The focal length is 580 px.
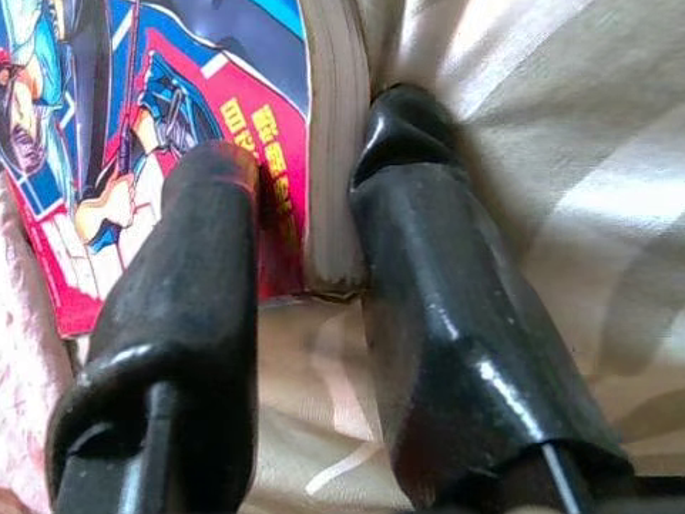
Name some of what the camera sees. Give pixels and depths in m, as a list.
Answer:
- comic book (130, 54): 0.120 m

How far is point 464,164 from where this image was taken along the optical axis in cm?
8.5

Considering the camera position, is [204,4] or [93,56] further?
[93,56]

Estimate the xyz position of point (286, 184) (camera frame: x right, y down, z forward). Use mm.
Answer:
(-9, -11, 89)

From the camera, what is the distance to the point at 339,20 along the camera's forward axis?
84 mm

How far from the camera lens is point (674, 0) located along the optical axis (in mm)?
64

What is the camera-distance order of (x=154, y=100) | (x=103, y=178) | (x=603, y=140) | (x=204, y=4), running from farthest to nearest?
(x=103, y=178) > (x=154, y=100) > (x=204, y=4) > (x=603, y=140)

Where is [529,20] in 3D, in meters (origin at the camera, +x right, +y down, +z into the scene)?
(0.023, -0.030, 0.073)

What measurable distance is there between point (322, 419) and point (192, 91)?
7.2cm

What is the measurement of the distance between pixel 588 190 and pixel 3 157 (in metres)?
0.23

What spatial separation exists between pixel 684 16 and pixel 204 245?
0.192 ft

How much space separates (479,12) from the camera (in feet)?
0.25

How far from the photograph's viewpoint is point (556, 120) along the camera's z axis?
76 millimetres

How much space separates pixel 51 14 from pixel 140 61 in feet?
0.16

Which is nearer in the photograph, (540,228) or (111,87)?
(540,228)

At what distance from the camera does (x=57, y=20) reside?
0.14 metres

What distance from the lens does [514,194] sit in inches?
3.31

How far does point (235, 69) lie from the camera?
94 millimetres
